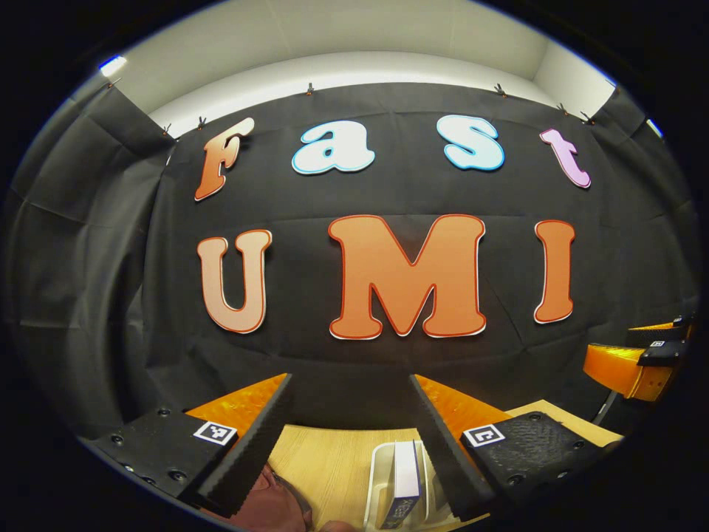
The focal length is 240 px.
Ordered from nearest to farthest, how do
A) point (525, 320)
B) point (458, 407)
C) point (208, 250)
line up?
point (458, 407) < point (525, 320) < point (208, 250)

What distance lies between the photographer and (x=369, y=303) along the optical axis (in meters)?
0.55

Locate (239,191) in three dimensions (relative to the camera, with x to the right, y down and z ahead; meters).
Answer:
(-0.355, -0.266, 0.642)

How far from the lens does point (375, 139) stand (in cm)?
60.4

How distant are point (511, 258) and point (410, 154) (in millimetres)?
418

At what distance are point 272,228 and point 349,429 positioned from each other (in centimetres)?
75.5

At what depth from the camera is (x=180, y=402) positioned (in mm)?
535

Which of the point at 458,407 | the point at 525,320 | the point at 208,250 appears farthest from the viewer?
the point at 208,250

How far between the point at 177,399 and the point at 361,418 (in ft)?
2.16

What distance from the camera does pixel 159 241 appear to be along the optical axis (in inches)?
27.67

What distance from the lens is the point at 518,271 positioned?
477 mm

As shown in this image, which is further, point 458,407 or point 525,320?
point 525,320

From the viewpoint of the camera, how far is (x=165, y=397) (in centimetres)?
50.7

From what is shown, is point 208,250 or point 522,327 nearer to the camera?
point 522,327

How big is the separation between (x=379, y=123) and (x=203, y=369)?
111.8 cm

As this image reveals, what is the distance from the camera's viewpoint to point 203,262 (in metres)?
0.66

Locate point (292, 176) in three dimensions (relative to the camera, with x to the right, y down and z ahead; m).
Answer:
(-0.175, -0.289, 0.613)

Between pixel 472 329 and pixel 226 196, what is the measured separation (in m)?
0.84

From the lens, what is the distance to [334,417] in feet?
1.93

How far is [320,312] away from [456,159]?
1.964ft

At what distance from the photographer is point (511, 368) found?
488 millimetres

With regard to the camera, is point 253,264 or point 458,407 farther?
point 253,264

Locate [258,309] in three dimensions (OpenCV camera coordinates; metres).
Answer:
(-0.262, 0.134, 0.602)
